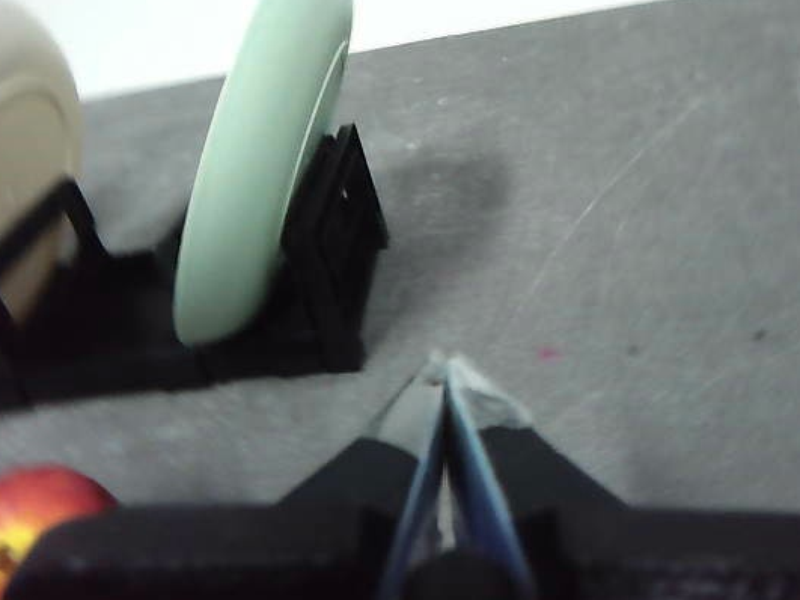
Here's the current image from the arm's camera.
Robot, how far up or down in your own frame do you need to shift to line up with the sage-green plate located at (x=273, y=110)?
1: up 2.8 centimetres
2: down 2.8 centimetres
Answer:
1
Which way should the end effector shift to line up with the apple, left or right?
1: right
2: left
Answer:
2
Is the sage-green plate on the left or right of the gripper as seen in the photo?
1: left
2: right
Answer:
1
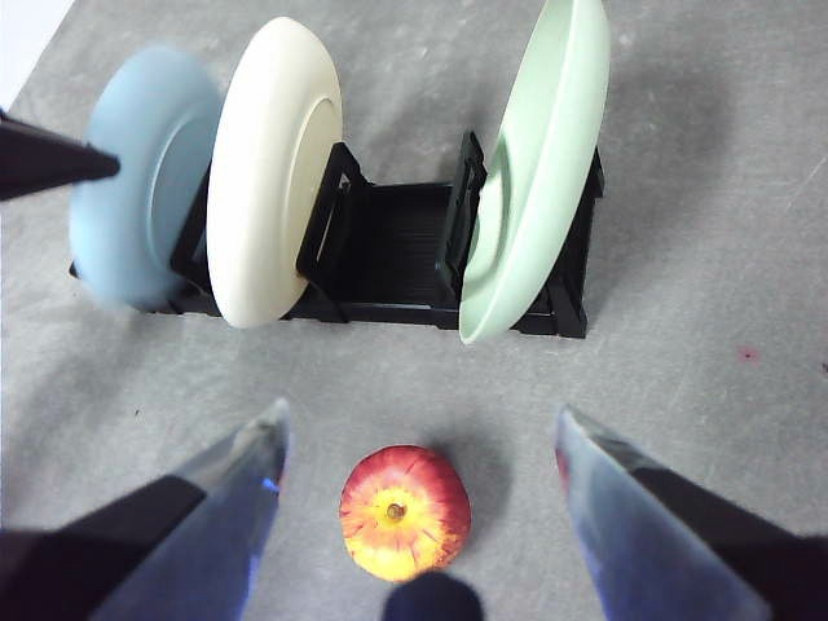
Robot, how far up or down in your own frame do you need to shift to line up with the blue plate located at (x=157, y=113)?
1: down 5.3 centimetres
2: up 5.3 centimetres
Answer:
2
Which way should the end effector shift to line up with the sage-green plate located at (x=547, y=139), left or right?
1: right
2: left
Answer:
1
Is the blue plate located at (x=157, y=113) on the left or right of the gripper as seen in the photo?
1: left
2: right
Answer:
1
